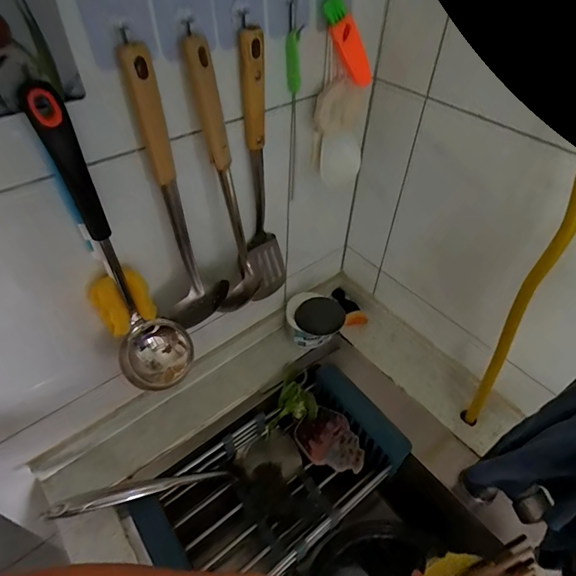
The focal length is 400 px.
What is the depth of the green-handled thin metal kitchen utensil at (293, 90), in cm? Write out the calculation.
Endpoints: (290, 31), (293, 198)
Real span ≈ 21.0 cm
Span in pixels = sqrt((293 - 290)^2 + (198 - 31)^2) = 167 px
Depth = focal length * real span / span in pixels = 400 * 21.0 / 167 = 50.3 cm
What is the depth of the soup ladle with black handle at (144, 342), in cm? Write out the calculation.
Endpoints: (50, 84), (167, 389)
Real span ≈ 32.3 cm
Span in pixels = sqrt((167 - 50)^2 + (389 - 84)^2) = 327 px
Depth = focal length * real span / span in pixels = 400 * 32.3 / 327 = 39.5 cm
